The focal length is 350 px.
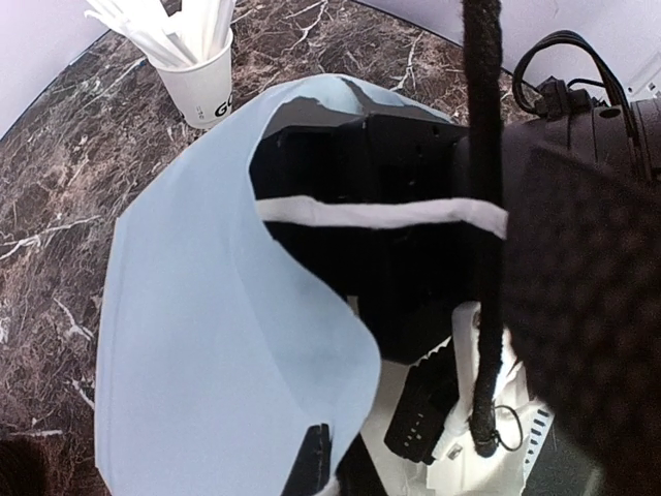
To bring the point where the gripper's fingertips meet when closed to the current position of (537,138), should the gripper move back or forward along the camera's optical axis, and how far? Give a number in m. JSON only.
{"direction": "back", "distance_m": 0.018}

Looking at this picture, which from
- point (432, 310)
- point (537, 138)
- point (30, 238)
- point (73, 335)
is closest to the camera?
point (537, 138)

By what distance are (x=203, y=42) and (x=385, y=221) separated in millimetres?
289

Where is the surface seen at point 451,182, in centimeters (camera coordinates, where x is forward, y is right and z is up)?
(10.1, 3.9, 2.0)

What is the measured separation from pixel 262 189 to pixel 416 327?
0.058m

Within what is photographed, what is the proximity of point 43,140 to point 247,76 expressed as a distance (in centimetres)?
30.5

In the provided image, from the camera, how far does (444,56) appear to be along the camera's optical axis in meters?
0.469

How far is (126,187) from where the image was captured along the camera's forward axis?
359mm

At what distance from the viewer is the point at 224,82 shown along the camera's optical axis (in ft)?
1.107

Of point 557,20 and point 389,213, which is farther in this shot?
point 557,20

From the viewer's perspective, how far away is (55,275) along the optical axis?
31.8 centimetres

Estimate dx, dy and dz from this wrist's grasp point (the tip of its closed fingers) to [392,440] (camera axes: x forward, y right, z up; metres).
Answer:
(0.044, 0.028, -0.028)

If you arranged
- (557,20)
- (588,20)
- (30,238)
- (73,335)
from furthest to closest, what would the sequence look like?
(557,20)
(588,20)
(30,238)
(73,335)

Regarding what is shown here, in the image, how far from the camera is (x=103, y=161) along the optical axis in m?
0.368

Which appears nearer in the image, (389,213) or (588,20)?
(389,213)

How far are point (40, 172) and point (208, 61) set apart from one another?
0.284 m

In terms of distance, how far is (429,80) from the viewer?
0.445 m

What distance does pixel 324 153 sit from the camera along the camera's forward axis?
0.098m

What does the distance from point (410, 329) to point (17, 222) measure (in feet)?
1.572

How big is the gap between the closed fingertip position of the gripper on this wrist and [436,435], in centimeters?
5.6

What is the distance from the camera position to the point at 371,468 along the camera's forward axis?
0.068 m

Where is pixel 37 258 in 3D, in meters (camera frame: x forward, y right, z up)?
(0.322, -0.332, -0.011)

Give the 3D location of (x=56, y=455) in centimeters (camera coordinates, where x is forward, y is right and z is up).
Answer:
(25.4, -27.8, -21.5)

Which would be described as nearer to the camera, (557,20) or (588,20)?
(588,20)

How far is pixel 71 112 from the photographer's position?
39.2 cm

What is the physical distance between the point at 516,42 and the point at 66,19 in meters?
0.761

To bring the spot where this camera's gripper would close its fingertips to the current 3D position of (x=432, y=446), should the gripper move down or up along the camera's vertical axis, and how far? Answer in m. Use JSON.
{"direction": "down", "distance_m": 0.026}
